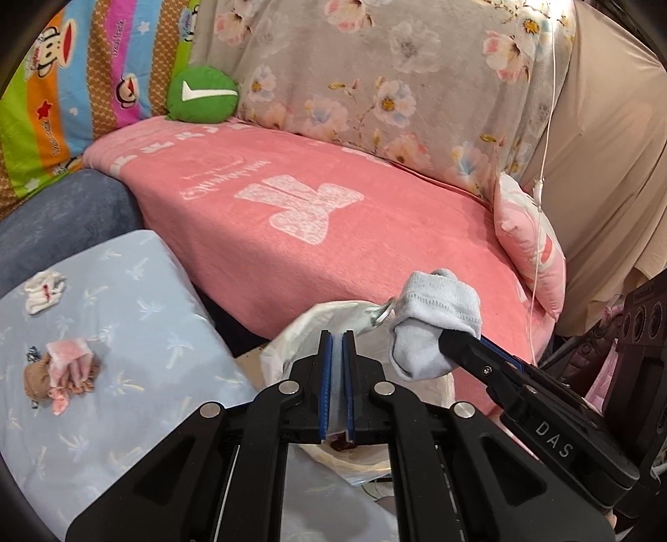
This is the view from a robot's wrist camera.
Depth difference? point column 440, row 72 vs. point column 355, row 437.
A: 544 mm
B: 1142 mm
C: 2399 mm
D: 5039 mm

A

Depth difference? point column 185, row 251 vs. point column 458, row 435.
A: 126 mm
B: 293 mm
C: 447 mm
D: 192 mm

C

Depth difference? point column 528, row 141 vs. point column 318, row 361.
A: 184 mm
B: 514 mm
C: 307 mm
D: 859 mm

B

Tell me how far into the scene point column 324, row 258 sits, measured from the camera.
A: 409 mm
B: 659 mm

A

